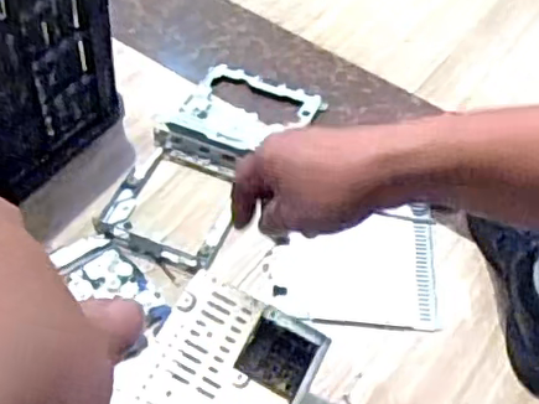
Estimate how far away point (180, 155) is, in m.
0.772
